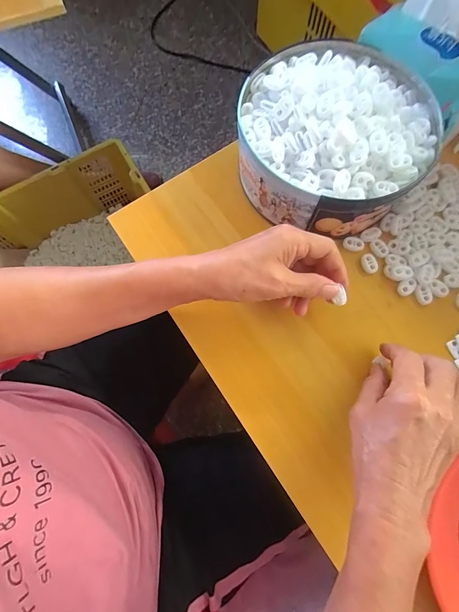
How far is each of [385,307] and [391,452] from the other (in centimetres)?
15.8

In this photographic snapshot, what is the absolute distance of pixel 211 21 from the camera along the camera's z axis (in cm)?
108.0

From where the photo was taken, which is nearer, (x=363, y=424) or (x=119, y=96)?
(x=363, y=424)

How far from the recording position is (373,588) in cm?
21.1

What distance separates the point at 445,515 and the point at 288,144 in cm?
36.9

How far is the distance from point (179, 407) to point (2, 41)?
121.6 cm

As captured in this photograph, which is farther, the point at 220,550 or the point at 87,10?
the point at 87,10

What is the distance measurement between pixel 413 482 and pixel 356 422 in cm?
5.3

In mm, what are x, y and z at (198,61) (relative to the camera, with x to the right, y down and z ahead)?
(-104, -821, 1074)

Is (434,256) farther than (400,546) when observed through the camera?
Yes

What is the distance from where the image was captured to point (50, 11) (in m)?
0.450

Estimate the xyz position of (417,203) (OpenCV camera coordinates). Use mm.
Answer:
(211, -115, 360)

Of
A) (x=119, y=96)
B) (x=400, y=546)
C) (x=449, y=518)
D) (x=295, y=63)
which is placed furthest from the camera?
(x=119, y=96)

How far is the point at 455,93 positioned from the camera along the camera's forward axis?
12.54 inches

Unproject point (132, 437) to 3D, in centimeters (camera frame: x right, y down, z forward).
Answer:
(-12.3, 16.7, 40.5)

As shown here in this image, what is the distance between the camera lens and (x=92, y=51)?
3.527 feet

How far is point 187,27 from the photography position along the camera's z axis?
3.526 feet

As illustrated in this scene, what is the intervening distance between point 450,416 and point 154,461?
1.117 feet

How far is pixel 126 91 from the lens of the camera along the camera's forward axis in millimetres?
1039

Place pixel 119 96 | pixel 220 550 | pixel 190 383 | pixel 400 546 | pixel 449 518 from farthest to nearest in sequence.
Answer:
pixel 119 96 → pixel 190 383 → pixel 220 550 → pixel 449 518 → pixel 400 546

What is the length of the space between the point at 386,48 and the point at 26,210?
0.769m

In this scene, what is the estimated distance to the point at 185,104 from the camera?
3.370 ft

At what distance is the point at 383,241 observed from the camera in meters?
0.351
